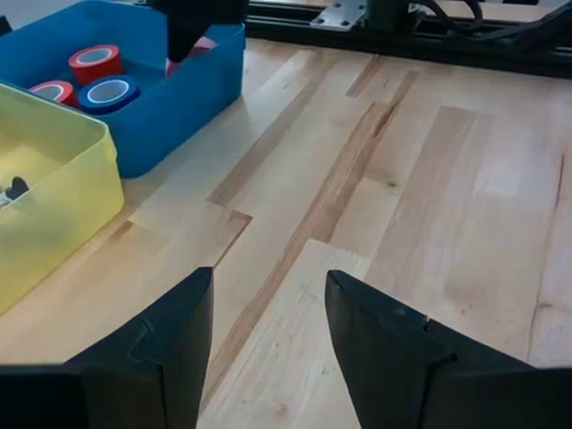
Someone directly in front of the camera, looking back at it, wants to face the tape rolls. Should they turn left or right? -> right
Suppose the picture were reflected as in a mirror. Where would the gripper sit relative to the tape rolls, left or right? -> left
